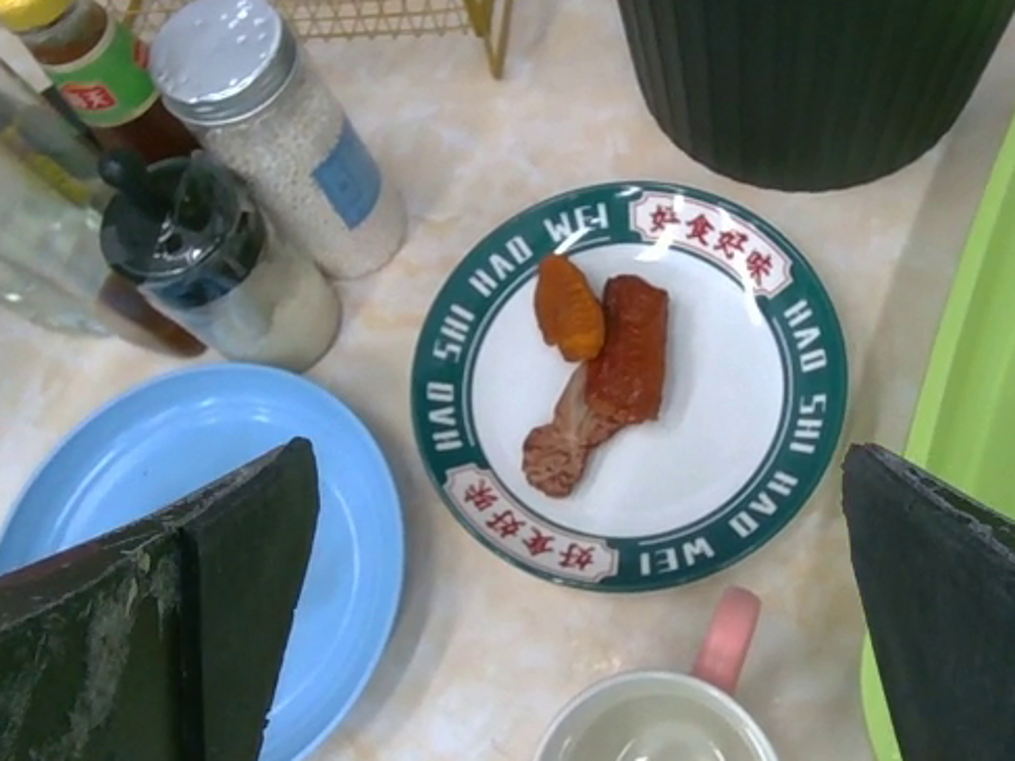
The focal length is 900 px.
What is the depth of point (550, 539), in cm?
39.5
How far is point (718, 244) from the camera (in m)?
0.443
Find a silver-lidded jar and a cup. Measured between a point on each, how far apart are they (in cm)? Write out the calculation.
Silver-lidded jar: at (242, 86), depth ≈ 34.6 cm
Cup: at (654, 759), depth ≈ 33.8 cm
Gap across the image ≈ 30.2 cm
Depth gap = 34.6 - 33.8 = 0.8 cm
Straight-line distance = √(gap across the image² + depth gap²) = √(30.2² + 0.8²) = 30.2 cm
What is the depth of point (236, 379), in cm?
43.5
